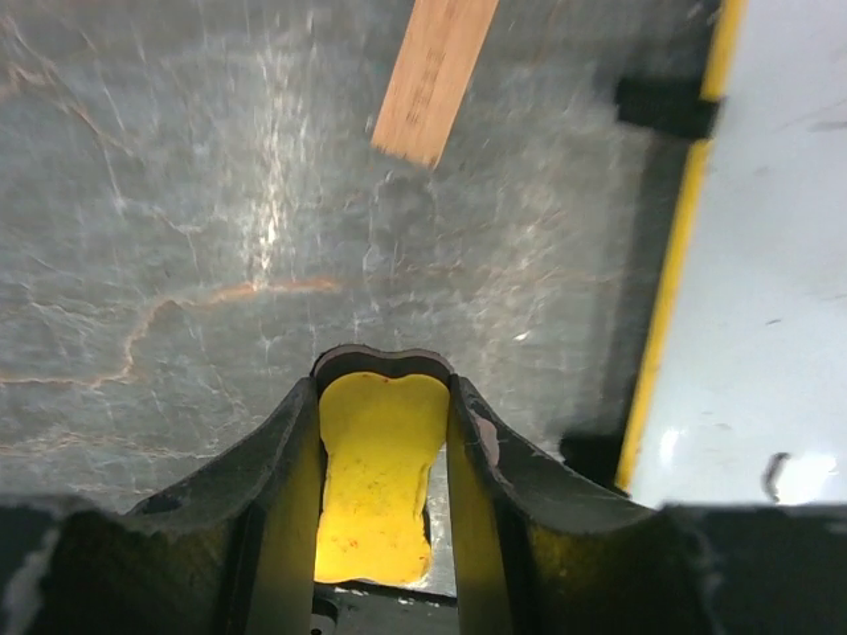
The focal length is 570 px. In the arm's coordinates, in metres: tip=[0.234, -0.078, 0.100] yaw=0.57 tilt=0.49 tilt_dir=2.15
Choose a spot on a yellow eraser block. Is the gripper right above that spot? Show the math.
Yellow eraser block: pixel (381, 413)
Spot straight below the gripper: (385, 390)
Gap right in the image ≈ -0.001 m
Gap up in the image ≈ 0.000 m
Image right, in the arm's axes = (cos(yaw), sin(yaw)) = (cos(0.57), sin(0.57)) = (0.842, 0.540)
Image up, in the arm's axes = (-sin(yaw), cos(yaw)) = (-0.540, 0.842)
Move = gap right × image right + gap up × image up = -0.001 × (0.842, 0.540) + 0.000 × (-0.540, 0.842) = (-0.001, -0.001) m
Goal = tip + move = (0.234, -0.078) + (-0.001, -0.001) = (0.233, -0.079) m
Length of the move = √((-0.001)² + (-0.001)²) = 0.001 m
Lined up (within 0.02 m)? 0.001 < 0.02, so yes
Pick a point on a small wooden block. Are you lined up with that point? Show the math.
Small wooden block: pixel (447, 27)
Spot straight below the gripper: (385, 390)
Gap right in the image ≈ 0.019 m
Gap up in the image ≈ 0.091 m
Image right, in the arm's axes = (cos(yaw), sin(yaw)) = (cos(0.57), sin(0.57)) = (0.842, 0.540)
Image up, in the arm's axes = (-sin(yaw), cos(yaw)) = (-0.540, 0.842)
Move = gap right × image right + gap up × image up = 0.019 × (0.842, 0.540) + 0.091 × (-0.540, 0.842) = (-0.033, 0.087) m
Goal = tip + move = (0.234, -0.078) + (-0.033, 0.087) = (0.201, 0.009) m
Length of the move = √((-0.033)² + 0.087²) = 0.093 m
Lined up (within 0.02 m)? 0.093 ≥ 0.02, so no
